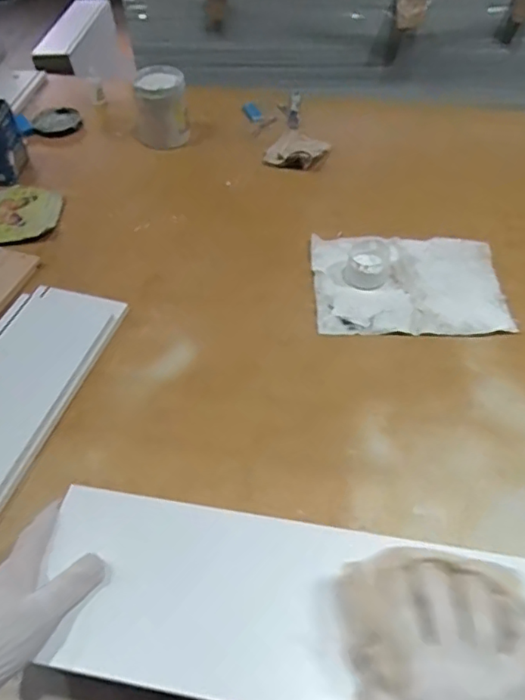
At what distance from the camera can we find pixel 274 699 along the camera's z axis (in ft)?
1.308

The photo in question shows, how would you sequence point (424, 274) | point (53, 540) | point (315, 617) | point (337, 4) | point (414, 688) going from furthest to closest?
point (337, 4) > point (424, 274) > point (53, 540) > point (315, 617) > point (414, 688)

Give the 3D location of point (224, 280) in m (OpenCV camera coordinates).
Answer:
(-0.059, -0.108, 0.838)

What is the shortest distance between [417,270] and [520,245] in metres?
0.202

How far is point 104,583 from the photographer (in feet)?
1.467

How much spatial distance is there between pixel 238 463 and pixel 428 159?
2.226ft

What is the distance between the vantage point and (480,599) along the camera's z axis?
16.19 inches

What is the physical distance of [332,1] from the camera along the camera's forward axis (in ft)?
4.861

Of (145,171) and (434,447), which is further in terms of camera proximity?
(145,171)

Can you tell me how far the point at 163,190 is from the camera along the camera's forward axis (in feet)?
3.187

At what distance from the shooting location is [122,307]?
2.574 feet

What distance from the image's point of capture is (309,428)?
2.152 ft

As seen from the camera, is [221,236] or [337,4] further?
[337,4]

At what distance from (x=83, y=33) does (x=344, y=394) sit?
199.1 cm

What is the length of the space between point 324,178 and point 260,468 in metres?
0.601

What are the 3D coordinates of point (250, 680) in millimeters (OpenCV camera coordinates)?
(-9, 250, 409)

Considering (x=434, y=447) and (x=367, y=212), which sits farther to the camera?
(x=367, y=212)

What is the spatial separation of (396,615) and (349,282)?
521 millimetres

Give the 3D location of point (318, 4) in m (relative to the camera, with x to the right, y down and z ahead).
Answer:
(0.153, -0.951, 1.485)

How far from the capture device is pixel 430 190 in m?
0.952

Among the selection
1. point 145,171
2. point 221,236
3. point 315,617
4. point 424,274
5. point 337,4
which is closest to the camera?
point 315,617

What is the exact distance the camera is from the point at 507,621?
1.308 feet

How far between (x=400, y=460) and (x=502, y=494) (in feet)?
0.368
